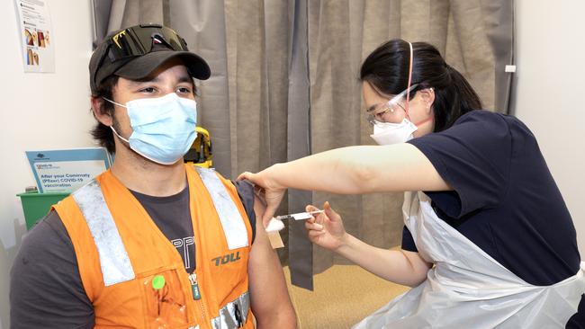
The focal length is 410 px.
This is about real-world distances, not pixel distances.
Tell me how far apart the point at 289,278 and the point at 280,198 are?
4.72 ft

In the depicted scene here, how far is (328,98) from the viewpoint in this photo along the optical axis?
222 centimetres

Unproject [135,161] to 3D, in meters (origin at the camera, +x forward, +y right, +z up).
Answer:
(1.13, -0.44, 0.01)

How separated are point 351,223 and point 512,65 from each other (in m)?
1.27

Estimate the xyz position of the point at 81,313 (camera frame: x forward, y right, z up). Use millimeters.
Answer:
(958, -499, -352)

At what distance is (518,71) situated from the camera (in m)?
2.29

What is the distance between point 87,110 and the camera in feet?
6.17

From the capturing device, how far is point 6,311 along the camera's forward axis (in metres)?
1.31

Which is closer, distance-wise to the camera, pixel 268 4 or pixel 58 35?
pixel 58 35

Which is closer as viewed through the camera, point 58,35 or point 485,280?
point 485,280

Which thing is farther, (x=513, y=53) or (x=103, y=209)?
(x=513, y=53)

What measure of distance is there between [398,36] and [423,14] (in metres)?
0.17

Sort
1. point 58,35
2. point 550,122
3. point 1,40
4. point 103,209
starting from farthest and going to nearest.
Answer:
point 550,122 > point 58,35 > point 1,40 > point 103,209

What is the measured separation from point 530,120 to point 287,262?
1.61 metres

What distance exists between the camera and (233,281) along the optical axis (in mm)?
1131

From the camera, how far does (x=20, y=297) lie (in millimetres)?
917

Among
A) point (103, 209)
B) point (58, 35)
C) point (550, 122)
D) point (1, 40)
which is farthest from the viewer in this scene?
point (550, 122)

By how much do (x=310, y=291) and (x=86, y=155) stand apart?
1.62 meters

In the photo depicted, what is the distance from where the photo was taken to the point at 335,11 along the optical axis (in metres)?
2.21

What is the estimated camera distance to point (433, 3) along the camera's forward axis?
236cm

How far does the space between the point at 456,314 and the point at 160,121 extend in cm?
99

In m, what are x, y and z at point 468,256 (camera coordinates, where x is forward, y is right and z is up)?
(1.11, 0.48, -0.25)

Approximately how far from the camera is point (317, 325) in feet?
7.39
